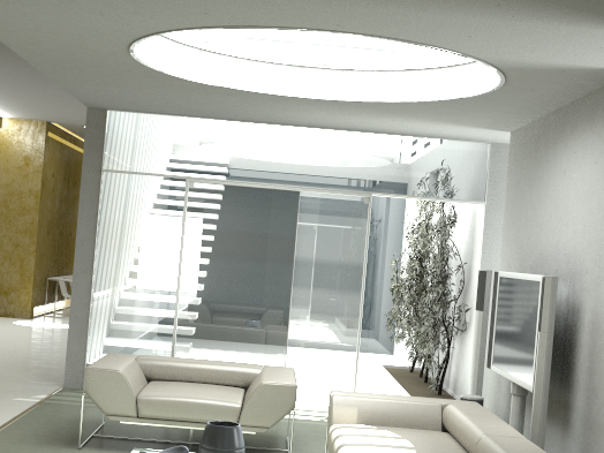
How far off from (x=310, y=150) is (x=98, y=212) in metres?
2.12

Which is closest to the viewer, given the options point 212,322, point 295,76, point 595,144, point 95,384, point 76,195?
point 595,144

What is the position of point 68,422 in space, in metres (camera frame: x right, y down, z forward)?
(-1.83, 1.54, 7.98)

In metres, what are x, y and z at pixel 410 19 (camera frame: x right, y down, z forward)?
(0.55, -1.04, 5.16)

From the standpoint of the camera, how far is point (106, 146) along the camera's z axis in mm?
9809

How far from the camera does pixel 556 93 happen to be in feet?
22.8

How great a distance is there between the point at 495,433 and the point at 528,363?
138 cm

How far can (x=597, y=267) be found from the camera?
6323 millimetres

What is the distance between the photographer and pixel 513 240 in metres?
8.61

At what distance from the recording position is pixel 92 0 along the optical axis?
17.5 feet

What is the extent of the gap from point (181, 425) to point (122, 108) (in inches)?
148

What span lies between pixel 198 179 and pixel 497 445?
5179 mm

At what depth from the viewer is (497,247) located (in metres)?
9.89

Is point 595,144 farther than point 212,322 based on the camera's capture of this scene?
No

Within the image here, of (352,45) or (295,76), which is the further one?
(295,76)

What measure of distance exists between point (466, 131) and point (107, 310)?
12.4 ft

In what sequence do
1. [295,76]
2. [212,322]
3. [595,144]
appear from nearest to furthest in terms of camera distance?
[595,144] → [295,76] → [212,322]

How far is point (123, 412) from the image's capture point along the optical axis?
7.02 meters

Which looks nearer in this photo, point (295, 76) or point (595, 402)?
point (595, 402)

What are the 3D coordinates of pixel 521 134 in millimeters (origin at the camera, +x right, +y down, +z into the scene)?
(1851, -777, 8661)

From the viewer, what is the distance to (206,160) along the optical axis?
9.84m

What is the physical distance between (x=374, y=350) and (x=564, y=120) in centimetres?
902

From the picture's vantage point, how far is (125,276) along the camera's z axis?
32.1 feet
